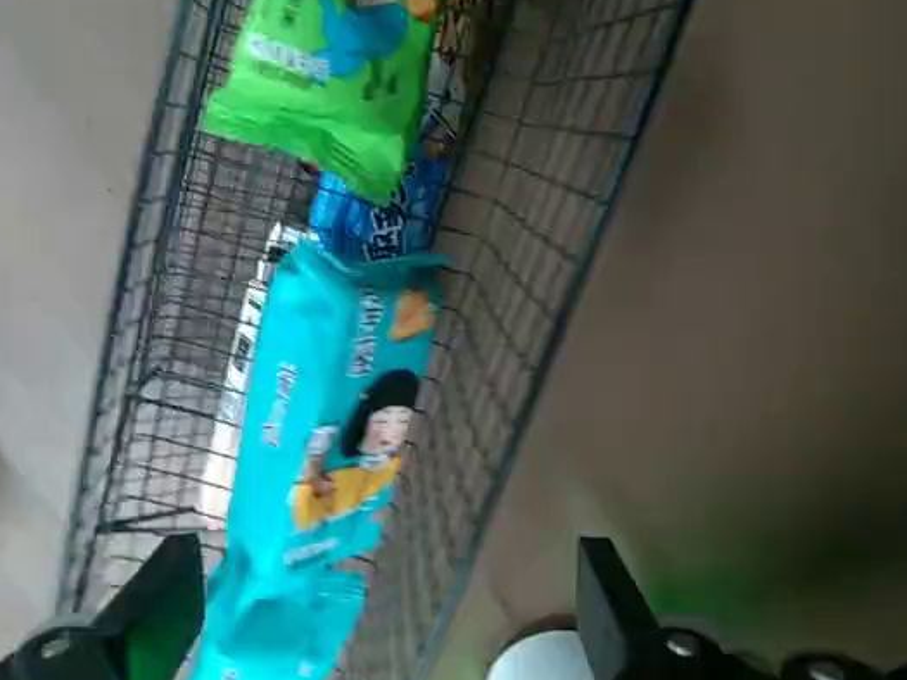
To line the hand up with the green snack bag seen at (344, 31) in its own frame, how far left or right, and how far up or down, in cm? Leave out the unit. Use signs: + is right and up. -1.3, 12.2
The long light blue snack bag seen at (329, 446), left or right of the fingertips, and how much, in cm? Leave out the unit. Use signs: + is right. -2.0
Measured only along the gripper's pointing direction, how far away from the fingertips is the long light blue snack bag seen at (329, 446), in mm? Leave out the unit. 32
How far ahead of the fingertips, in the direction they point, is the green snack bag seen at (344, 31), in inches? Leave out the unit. 0.9
